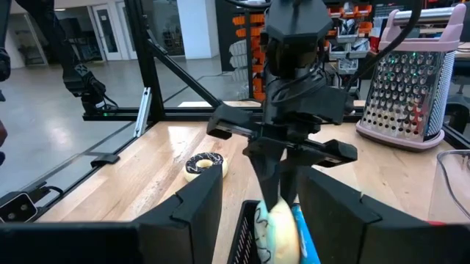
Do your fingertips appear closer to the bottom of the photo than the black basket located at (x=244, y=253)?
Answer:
no
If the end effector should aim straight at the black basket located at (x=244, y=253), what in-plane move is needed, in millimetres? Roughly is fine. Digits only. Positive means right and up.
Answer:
(-1, -171)
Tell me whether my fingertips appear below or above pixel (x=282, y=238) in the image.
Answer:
above
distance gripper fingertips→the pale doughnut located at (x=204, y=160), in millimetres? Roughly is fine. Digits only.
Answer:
356
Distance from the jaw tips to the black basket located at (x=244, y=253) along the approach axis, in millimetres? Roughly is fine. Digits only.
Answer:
112
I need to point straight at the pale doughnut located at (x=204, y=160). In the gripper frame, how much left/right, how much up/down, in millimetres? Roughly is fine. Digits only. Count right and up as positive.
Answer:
(-71, -153)
